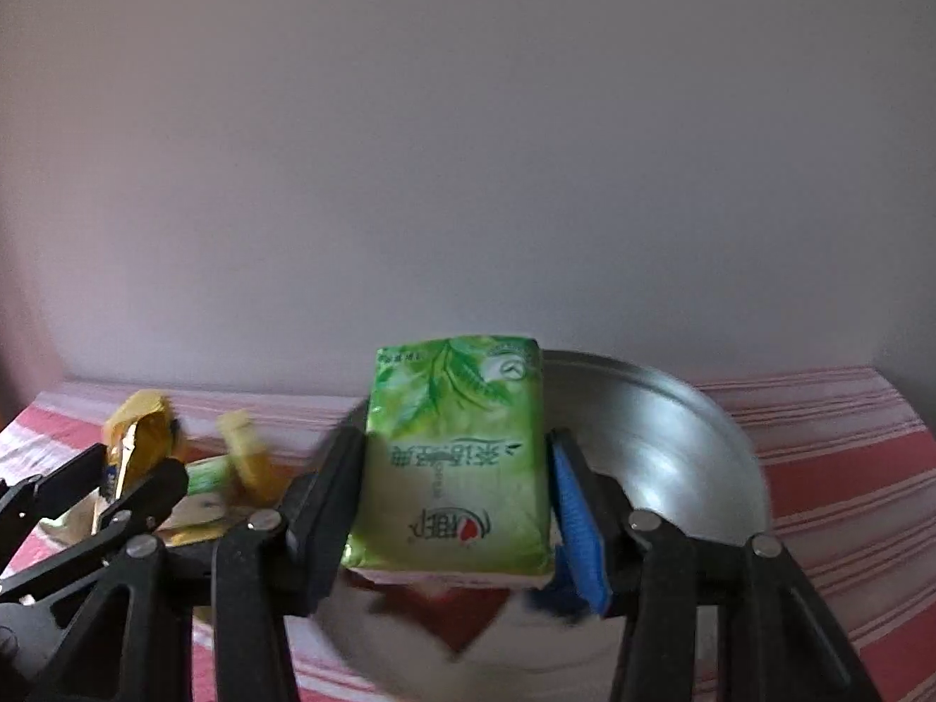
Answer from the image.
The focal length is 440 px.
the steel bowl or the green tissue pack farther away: steel bowl
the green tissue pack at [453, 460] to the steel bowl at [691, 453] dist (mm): 202
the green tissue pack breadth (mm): 45
